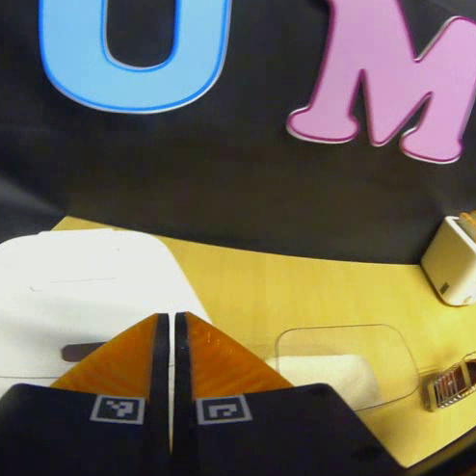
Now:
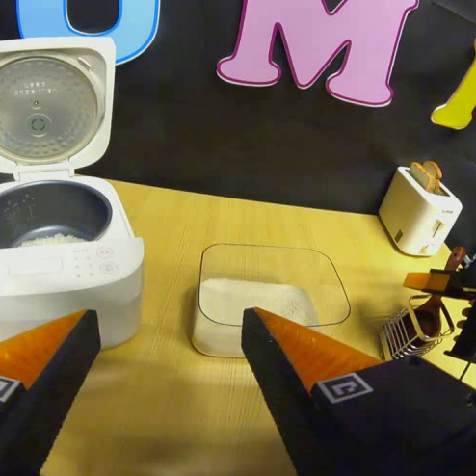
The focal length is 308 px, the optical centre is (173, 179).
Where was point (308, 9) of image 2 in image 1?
[395, 54]
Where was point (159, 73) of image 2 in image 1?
[214, 121]
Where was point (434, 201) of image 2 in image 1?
out of view
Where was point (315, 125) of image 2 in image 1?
[376, 181]
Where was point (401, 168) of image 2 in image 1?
[449, 218]
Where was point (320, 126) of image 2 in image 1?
[381, 182]
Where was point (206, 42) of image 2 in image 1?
[274, 87]
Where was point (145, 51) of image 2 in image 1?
[204, 95]
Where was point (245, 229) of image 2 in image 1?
[296, 292]
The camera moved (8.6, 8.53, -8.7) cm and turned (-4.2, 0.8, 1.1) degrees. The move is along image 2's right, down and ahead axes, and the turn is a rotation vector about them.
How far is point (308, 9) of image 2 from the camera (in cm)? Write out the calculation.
Match in image 1: (395, 54)
Lens distortion: too large to triangulate
Depth ~ 40.6 cm
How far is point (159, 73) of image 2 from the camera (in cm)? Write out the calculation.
Match in image 1: (214, 121)
Lens distortion: too large to triangulate
Depth ~ 54.2 cm
